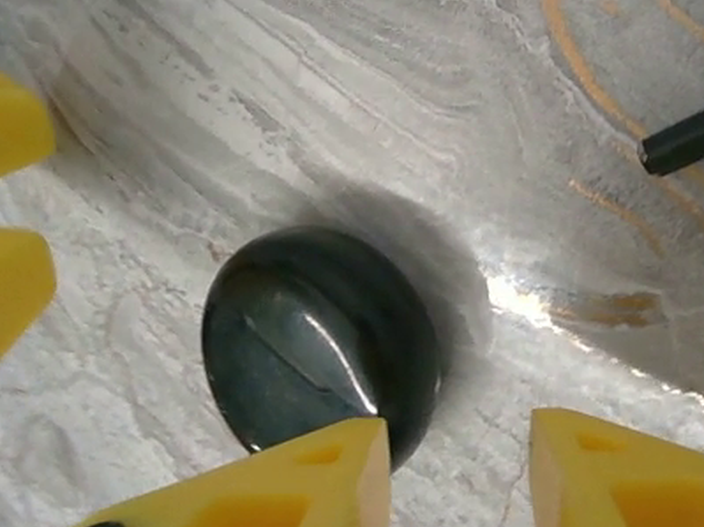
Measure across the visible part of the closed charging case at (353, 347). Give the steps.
Physical size ≈ 4.6 cm
Edge pixels: (202, 330), (441, 357)
Size in the image = √((441 − 202)² + (357 − 330)²) = 241 px
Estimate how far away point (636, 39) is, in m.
0.100
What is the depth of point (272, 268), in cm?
12.2
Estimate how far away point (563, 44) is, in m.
0.106
